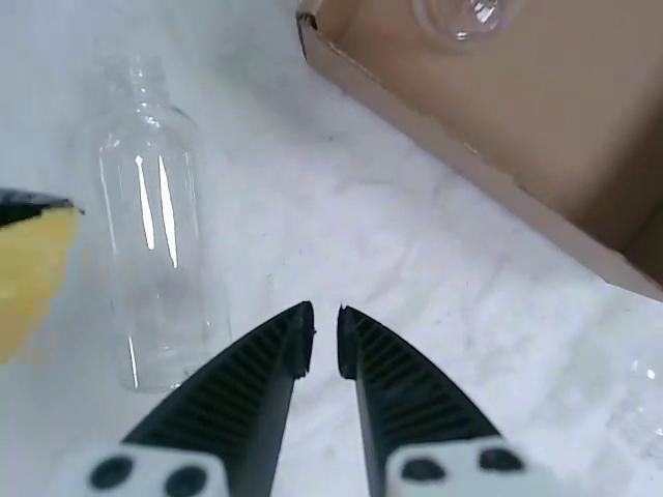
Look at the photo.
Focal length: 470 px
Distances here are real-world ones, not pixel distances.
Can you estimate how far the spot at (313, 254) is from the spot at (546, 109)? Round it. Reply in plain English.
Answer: My estimate is 4 inches.
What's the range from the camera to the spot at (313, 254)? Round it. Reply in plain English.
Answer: Its depth is about 8 inches.
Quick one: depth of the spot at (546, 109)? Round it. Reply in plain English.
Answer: Its depth is about 7 inches.
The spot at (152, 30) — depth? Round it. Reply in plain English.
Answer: Depth: 7 inches.
